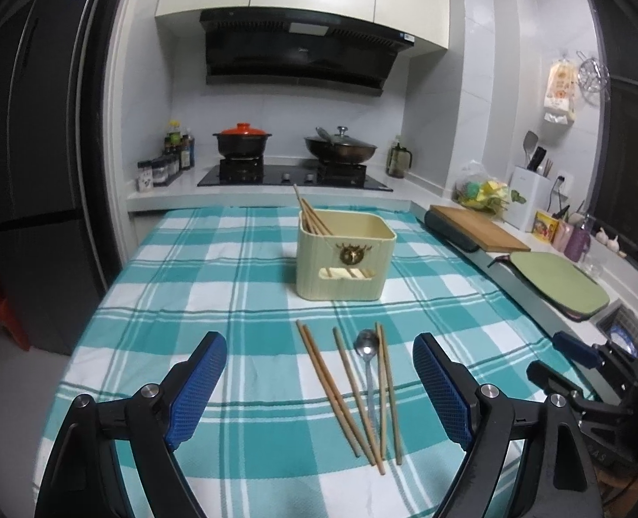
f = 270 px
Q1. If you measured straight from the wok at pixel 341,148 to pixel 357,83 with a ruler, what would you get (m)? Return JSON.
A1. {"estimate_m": 0.468}

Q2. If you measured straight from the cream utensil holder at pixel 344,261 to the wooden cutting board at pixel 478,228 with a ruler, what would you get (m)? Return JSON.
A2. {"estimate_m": 0.512}

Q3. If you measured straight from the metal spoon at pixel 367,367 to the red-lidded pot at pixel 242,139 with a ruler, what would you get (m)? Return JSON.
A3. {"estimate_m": 0.925}

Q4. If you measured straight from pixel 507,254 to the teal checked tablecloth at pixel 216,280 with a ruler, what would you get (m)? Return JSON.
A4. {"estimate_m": 0.713}

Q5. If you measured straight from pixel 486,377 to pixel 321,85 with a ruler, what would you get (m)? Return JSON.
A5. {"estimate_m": 1.388}

